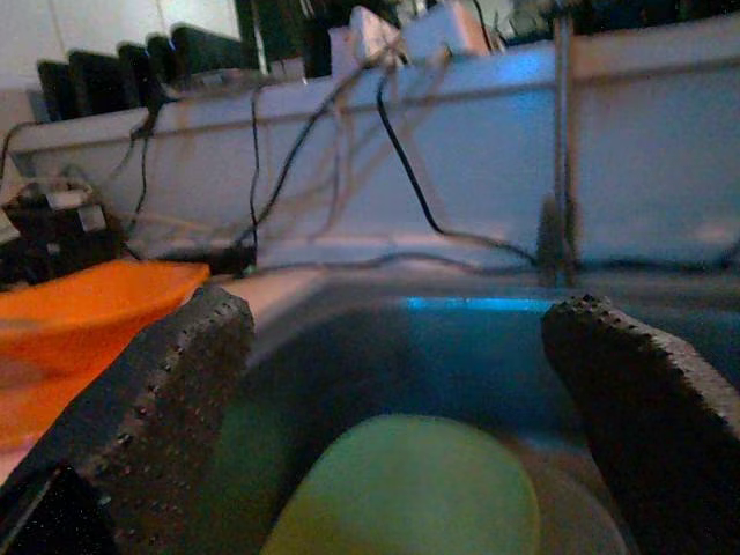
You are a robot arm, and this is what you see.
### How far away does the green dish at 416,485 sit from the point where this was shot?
It's about 365 mm away.

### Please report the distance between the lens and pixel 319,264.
That's 634 mm.

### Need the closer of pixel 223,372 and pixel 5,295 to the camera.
Going with pixel 223,372.

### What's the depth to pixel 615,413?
79 mm from the camera.

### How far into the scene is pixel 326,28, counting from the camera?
Roughly 605 mm from the viewpoint.

